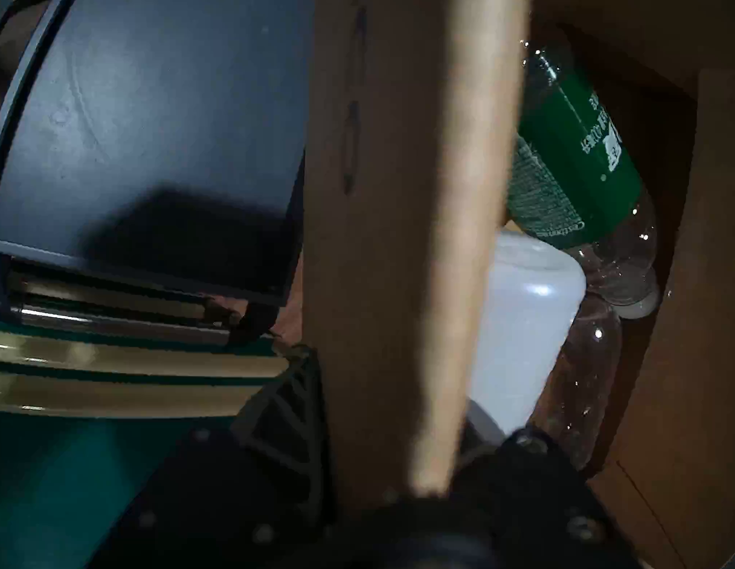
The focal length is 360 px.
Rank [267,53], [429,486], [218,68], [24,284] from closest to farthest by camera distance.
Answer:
[429,486] < [24,284] < [218,68] < [267,53]

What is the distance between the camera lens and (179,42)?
0.359m

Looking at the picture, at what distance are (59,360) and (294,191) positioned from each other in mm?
354

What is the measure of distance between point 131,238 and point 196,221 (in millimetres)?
78

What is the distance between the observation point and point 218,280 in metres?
0.457

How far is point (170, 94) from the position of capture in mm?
369

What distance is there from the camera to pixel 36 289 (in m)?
0.293

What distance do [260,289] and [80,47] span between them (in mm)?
351

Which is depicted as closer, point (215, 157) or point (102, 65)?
point (102, 65)

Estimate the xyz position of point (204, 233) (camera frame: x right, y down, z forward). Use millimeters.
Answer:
(-205, -63, 433)

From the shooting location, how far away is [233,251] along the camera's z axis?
46.5cm

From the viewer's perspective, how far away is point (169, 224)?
0.402 meters

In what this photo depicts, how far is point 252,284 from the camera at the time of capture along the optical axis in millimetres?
493

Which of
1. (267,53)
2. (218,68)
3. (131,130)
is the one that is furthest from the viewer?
(267,53)

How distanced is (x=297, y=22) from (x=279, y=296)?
393 millimetres

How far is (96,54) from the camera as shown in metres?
0.300

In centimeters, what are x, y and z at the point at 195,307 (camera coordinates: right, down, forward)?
(-22.0, 3.0, 44.2)

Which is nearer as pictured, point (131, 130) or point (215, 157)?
point (131, 130)

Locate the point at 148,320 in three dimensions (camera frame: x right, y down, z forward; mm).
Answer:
(-240, 41, 370)

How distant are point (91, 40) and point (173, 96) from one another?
0.107 m

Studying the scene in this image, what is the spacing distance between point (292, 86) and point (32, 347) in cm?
44.4

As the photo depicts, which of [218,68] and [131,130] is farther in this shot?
[218,68]

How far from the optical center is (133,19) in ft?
1.034
